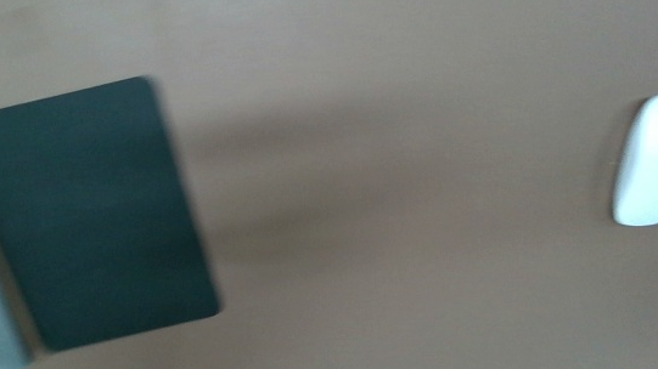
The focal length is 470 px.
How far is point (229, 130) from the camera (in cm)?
36.7
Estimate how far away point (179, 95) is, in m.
0.355
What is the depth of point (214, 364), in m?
0.435
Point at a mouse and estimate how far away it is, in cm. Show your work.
Pixel: (637, 162)
Endpoints: (633, 117), (633, 226)
Size in pixels = 226 − 117 = 109 px
True size ≈ 9.6 cm
Distance from the camera = focal length × true size / size in pixels = 470 × 9.6 / 109 = 41.4 cm
